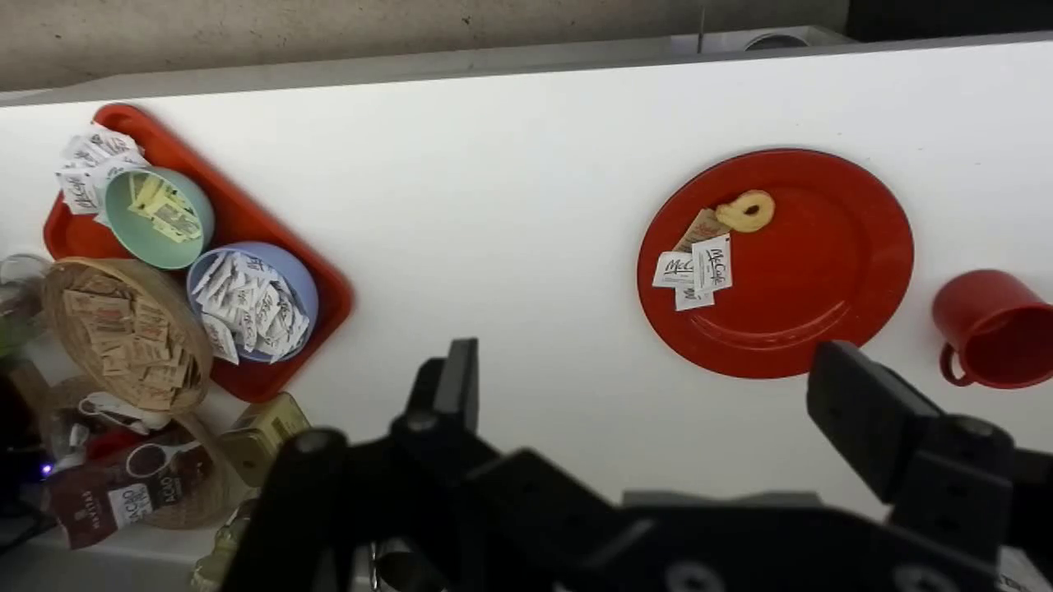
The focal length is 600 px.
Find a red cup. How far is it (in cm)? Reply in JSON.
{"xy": [975, 296], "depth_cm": 57.1}
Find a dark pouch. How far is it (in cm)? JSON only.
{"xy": [85, 484], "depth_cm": 87.8}
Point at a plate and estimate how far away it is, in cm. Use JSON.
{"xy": [830, 262], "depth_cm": 62.2}
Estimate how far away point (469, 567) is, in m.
0.100
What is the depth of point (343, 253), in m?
0.736
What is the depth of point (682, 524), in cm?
9.0
